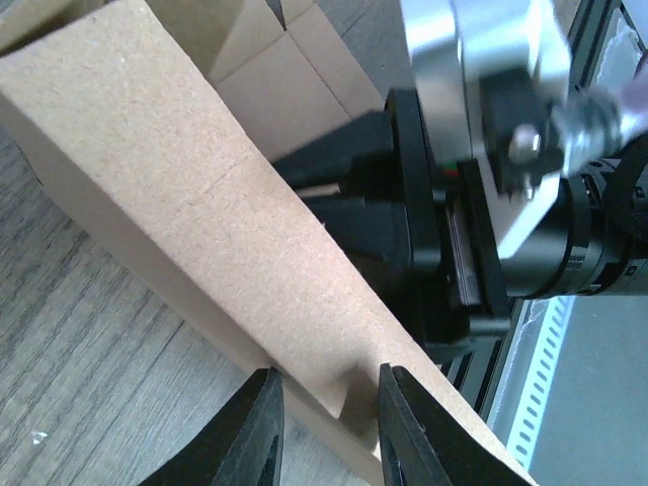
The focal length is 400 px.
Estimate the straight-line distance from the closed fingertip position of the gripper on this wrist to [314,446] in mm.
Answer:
157

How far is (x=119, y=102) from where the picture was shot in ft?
0.23

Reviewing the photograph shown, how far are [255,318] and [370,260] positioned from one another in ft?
0.16

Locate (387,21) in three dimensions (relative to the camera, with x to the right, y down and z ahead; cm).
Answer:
(4.4, -16.6, 29.0)

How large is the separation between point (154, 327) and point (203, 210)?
5.27 inches

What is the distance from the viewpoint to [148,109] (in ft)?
0.24

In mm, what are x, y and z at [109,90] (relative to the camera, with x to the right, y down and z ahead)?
(-39, -28, 70)

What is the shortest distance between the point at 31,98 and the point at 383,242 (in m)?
0.09

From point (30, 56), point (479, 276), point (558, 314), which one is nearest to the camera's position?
point (30, 56)

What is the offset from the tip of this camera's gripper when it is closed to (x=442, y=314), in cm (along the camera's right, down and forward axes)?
(3.7, -1.3, 3.4)

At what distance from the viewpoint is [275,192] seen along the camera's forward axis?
0.09 meters

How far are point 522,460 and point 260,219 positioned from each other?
353 mm

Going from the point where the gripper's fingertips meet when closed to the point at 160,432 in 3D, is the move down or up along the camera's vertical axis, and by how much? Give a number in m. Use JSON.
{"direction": "down", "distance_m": 0.054}

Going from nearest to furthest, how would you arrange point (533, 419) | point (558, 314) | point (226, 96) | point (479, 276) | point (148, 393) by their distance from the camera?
point (479, 276) → point (148, 393) → point (226, 96) → point (533, 419) → point (558, 314)

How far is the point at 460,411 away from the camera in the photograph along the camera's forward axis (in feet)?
0.38

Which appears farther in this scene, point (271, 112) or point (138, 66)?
point (271, 112)

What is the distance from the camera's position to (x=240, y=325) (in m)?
0.08

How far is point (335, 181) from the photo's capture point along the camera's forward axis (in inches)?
5.59

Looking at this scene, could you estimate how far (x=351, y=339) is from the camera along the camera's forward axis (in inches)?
3.69

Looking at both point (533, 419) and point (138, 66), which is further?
point (533, 419)

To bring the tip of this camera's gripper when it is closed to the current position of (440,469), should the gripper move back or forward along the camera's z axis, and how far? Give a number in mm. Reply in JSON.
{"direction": "back", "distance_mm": 43}

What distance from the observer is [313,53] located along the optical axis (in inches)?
9.63

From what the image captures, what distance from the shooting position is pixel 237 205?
0.08 metres

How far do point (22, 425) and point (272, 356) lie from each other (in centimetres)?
14.5

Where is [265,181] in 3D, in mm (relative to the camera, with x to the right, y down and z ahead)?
(-13, -14, 86)

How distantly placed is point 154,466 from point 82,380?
0.05 metres

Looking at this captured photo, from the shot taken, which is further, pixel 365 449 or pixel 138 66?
pixel 365 449
